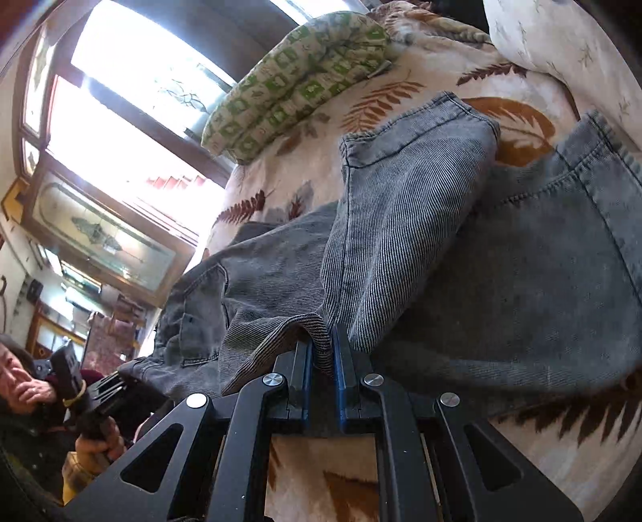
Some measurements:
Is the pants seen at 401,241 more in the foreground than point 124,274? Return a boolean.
True
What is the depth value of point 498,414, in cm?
8.8 centimeters.
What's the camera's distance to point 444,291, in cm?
About 14.1 centimeters from the camera.
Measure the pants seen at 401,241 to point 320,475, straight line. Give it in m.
Somewhere around 0.171 meters.
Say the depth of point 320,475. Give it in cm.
The camera is 13.4 centimeters from point 320,475.
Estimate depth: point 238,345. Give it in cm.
Point 238,345 sits about 14.7 centimeters away.
